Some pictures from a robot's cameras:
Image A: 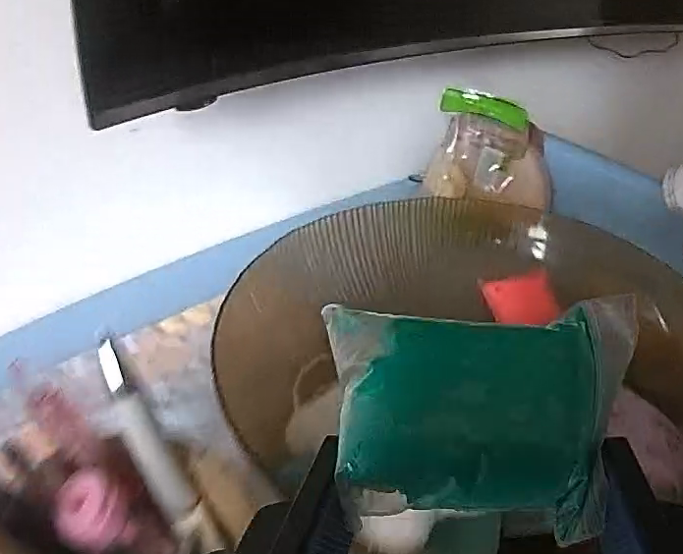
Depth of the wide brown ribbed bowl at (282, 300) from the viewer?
The camera is 0.326 metres from the wide brown ribbed bowl at (282, 300).
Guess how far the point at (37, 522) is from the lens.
It's roughly 0.133 metres from the lens.
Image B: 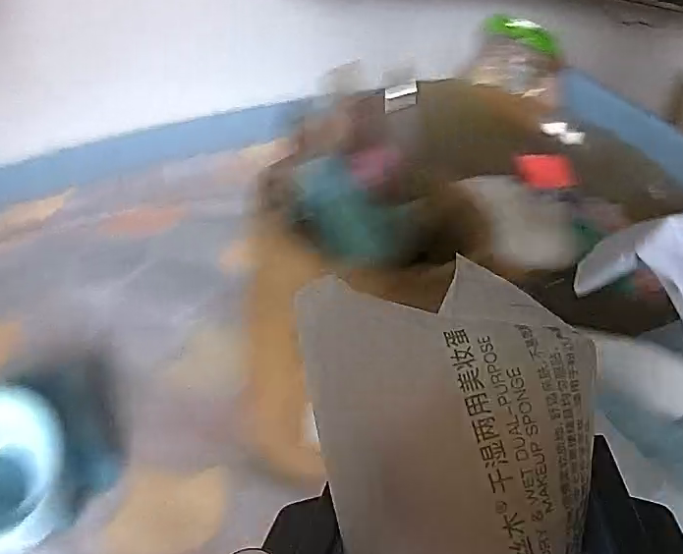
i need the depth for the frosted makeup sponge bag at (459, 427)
The depth is 0.098 metres.
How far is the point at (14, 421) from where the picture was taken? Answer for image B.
Its depth is about 0.224 metres.
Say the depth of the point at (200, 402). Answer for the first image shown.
Roughly 0.346 metres from the viewpoint.
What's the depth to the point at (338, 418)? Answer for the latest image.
Close to 0.104 metres.
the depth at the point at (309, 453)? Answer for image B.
The camera is 0.253 metres from the point at (309, 453).
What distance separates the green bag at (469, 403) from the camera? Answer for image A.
The camera is 0.098 metres from the green bag at (469, 403).
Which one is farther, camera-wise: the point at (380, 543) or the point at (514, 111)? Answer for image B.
The point at (514, 111) is the farther one.
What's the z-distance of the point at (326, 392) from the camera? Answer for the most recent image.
Around 0.107 metres.
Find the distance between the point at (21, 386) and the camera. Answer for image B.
It's 0.270 metres away.
